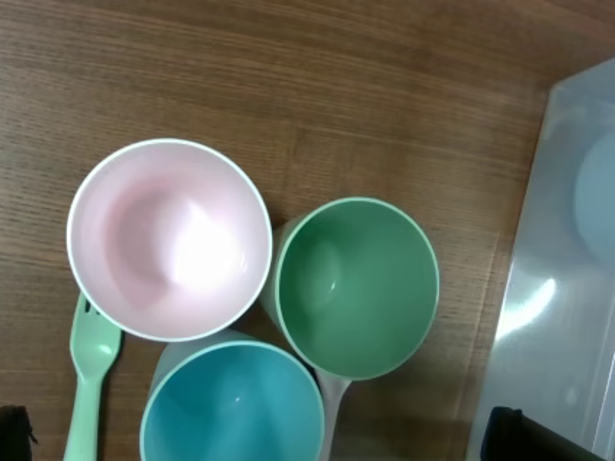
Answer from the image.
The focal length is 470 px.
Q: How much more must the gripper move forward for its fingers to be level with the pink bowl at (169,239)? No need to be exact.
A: 16cm
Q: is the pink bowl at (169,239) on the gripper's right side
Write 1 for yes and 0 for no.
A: 0
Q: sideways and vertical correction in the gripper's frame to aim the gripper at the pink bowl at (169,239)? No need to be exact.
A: 5cm left; 3cm down
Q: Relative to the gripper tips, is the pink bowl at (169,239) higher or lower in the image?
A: higher
